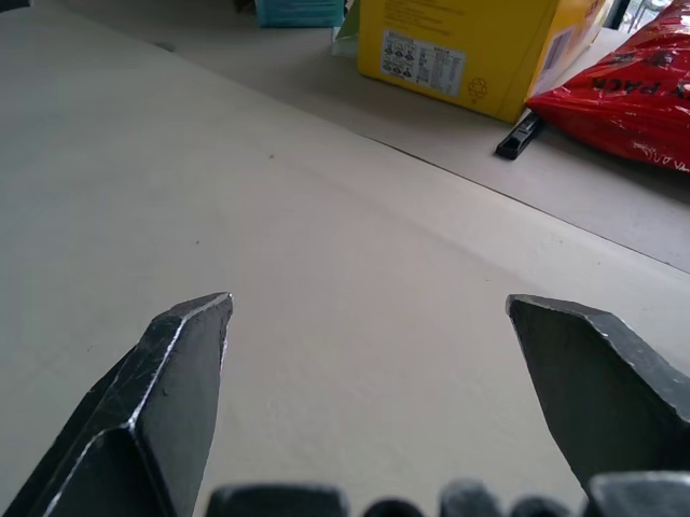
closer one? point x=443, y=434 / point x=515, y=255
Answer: It's point x=443, y=434.
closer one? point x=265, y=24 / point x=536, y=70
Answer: It's point x=536, y=70.
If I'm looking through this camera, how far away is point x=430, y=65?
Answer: Maybe 30.7 centimeters.
